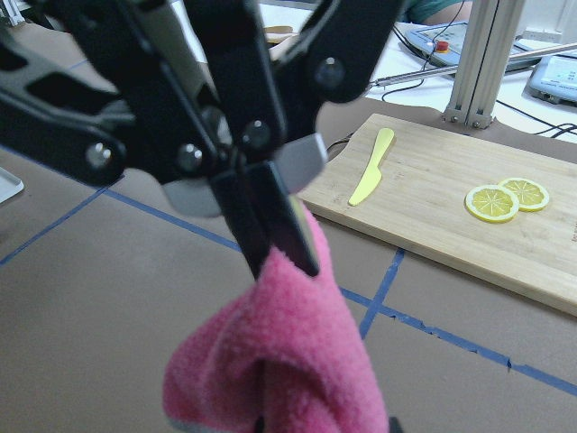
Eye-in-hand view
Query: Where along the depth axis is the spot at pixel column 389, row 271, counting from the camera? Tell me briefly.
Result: Depth: 44.5 centimetres.
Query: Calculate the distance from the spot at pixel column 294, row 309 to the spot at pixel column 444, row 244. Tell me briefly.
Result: Somewhere around 37.2 centimetres.
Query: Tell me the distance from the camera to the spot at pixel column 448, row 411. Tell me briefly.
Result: It's roughly 33.6 centimetres from the lens.
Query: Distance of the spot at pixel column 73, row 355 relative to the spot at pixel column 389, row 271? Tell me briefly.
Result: I get 32.2 centimetres.
